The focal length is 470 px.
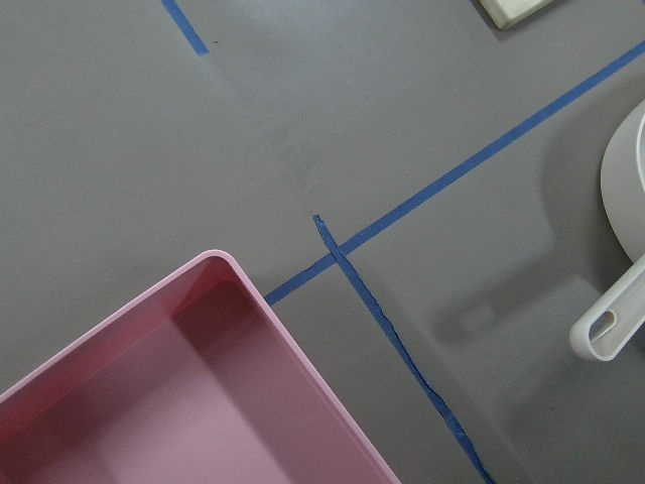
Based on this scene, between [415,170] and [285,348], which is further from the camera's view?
[415,170]

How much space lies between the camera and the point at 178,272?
0.938ft

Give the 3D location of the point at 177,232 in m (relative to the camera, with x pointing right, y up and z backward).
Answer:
(-0.118, 0.010, -0.382)

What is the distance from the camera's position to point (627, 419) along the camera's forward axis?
0.405m

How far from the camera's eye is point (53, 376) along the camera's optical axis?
11.44 inches

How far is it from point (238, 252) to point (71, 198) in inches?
5.51

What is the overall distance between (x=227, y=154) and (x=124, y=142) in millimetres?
84

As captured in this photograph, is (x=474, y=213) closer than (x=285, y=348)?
No

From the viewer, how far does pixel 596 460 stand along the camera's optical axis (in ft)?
1.305

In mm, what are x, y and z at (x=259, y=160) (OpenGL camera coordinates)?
(-54, 71, -397)

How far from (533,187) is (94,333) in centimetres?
37.1

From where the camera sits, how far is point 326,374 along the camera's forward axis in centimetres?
38.1

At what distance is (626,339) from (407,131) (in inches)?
9.16

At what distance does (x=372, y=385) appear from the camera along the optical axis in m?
0.384

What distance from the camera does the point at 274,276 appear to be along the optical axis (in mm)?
386

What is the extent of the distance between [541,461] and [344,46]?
0.396 meters

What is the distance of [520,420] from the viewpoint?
395 millimetres

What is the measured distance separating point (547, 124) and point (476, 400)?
0.257 metres

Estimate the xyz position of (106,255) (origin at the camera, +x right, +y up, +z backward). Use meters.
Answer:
(-0.173, -0.009, -0.374)

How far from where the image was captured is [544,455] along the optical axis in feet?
1.290
